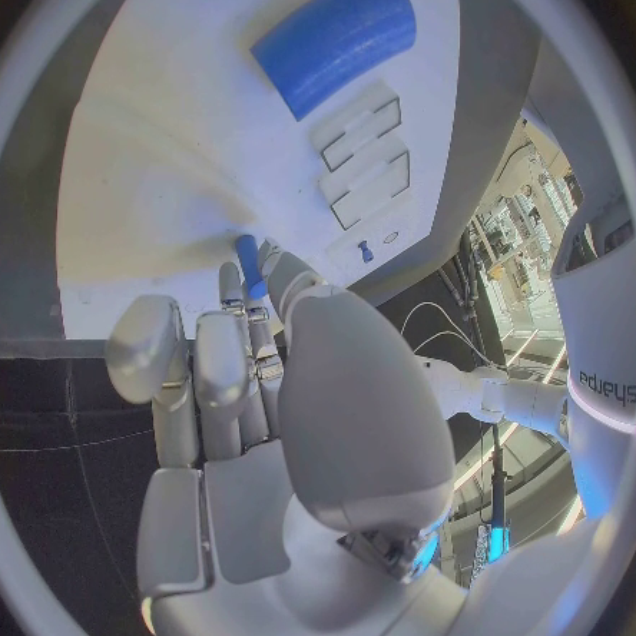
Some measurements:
### Is the spot at pixel (x=334, y=115) nearer the camera than the spot at pixel (x=345, y=251) is?
Yes.

### Find the distance between the spot at pixel (x=466, y=235) and the spot at pixel (x=201, y=131).
803 millimeters.

### Measure the straight-line distance from the spot at pixel (x=401, y=205) to the spot at pixel (x=450, y=272).
653 millimeters.

### Compare the depth of the spot at pixel (x=328, y=194) and the spot at pixel (x=450, y=272); which is closer to the camera?
The spot at pixel (x=328, y=194).

### Checking: how far is the spot at pixel (x=466, y=235) from my camera right now?
571 millimeters.

